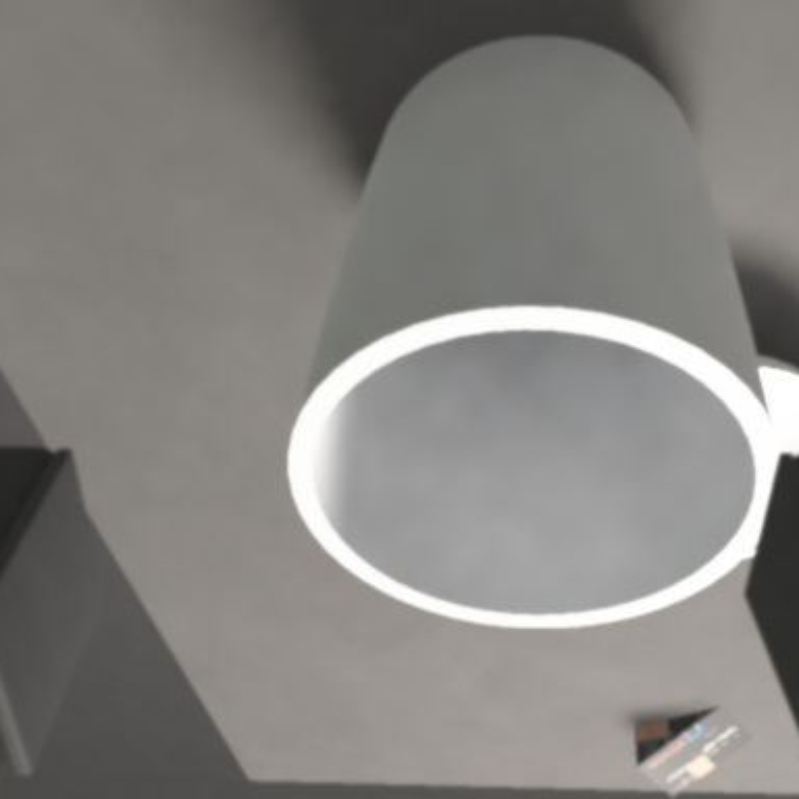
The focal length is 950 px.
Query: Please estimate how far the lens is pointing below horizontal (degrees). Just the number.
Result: 45
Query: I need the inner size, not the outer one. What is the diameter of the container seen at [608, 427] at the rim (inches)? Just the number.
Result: 4
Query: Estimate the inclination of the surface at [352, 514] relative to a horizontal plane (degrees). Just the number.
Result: 90
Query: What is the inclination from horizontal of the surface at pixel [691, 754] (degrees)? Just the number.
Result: 24
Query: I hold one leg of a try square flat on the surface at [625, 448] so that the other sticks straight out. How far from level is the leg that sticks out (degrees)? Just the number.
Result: 1
